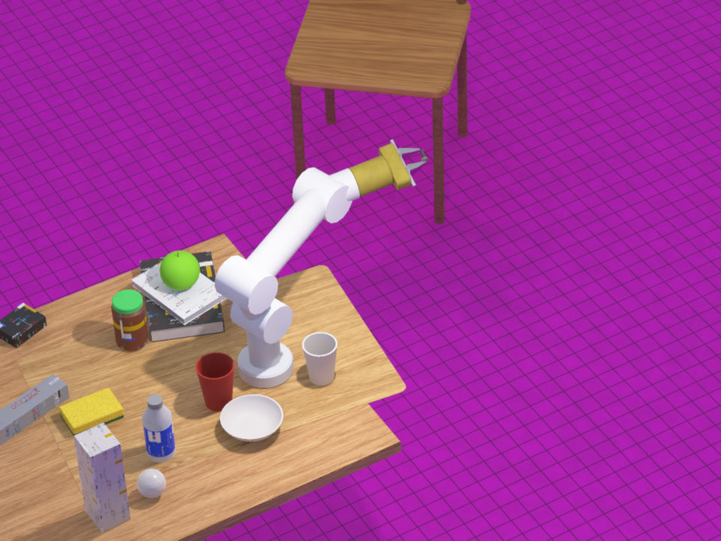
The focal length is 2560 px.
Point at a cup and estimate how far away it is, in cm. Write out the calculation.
Position in the image: (320, 357)
Opposite edges: (319, 332), (319, 385)
Apparent size = 385 - 332 = 53 px
Real size ~ 10.7 cm
Distance from the camera = focal length * real size / apparent size = 2560 * 10.7 / 53 = 516.8 cm
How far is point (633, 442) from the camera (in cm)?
629.9
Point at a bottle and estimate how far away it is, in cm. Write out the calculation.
Position in the image: (158, 430)
Opposite edges: (143, 430), (172, 426)
Apparent size = sqrt((172 - 143)**2 + (430 - 426)**2) = 29 px
Real size ~ 5.7 cm
Distance from the camera = focal length * real size / apparent size = 2560 * 5.7 / 29 = 503.2 cm
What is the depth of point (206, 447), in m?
5.087
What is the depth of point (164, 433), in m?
5.011
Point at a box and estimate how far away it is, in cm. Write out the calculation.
Position in the image: (102, 477)
Opposite edges: (80, 480), (124, 473)
Apparent size = sqrt((124 - 80)**2 + (480 - 473)**2) = 45 px
Real size ~ 8.9 cm
Distance from the camera = focal length * real size / apparent size = 2560 * 8.9 / 45 = 506.3 cm
